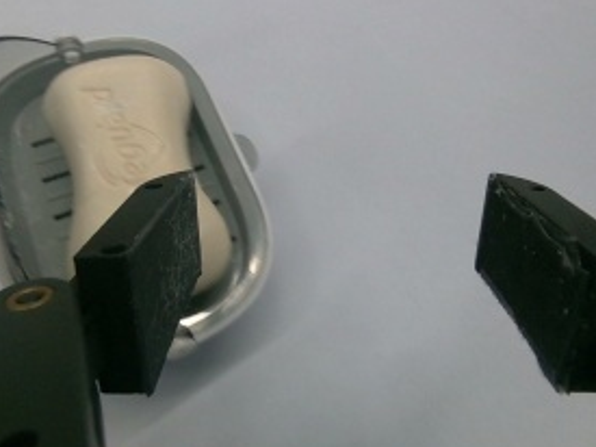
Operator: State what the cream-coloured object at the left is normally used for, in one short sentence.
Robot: It is normally used for washing hands or the body.
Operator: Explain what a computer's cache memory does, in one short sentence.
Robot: It keeps frequently used data close to the processor so it can be accessed quickly.
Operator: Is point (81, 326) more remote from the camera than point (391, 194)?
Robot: no
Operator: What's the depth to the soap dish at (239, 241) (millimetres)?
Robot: It's about 172 mm away.
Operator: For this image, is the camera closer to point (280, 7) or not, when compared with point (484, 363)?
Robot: no
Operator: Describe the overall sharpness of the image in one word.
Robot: Soft
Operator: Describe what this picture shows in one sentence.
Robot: A cream bar of soap sits in a grey dish on a pale surface, with the black jaws of a gripper in the foreground.
